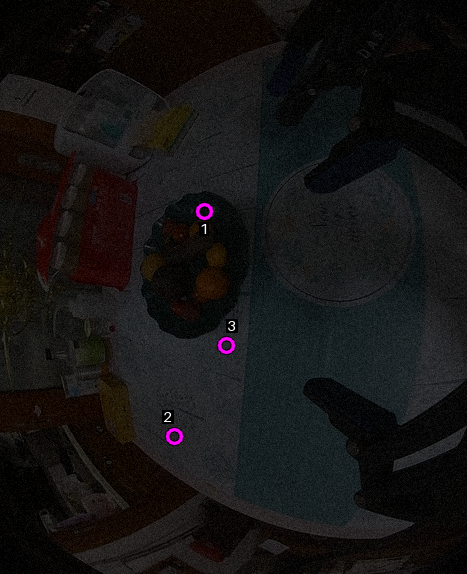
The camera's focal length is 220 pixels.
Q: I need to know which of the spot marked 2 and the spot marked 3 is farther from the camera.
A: the spot marked 2
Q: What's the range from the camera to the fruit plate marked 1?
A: 0.349 meters
